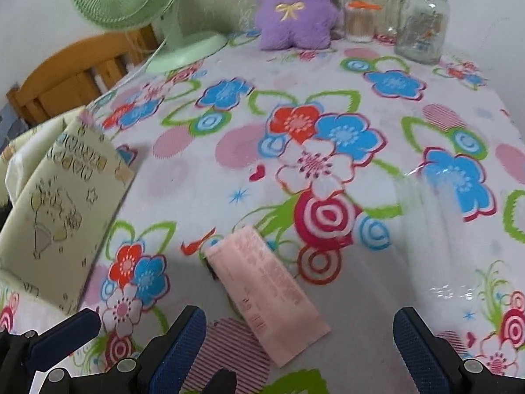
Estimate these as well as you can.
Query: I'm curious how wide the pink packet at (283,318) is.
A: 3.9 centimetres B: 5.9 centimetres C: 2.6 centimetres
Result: A
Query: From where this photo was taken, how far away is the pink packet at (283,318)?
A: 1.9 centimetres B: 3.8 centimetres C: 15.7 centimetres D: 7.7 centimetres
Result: C
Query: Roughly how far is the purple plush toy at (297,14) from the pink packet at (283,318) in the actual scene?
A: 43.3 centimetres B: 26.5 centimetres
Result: A
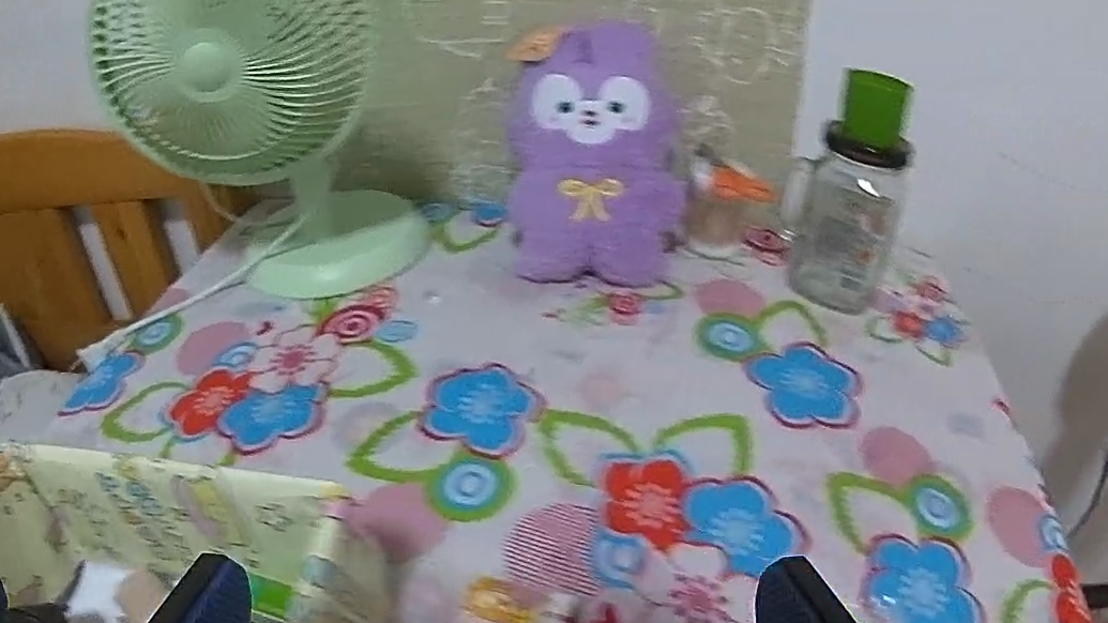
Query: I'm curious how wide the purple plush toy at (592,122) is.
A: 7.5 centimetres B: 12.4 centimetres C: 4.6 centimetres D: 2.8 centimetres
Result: B
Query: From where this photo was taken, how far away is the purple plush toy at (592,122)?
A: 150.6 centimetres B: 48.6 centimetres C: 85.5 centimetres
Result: B
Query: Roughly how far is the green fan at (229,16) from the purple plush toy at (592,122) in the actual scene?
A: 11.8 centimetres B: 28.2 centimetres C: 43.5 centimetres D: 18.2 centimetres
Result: B
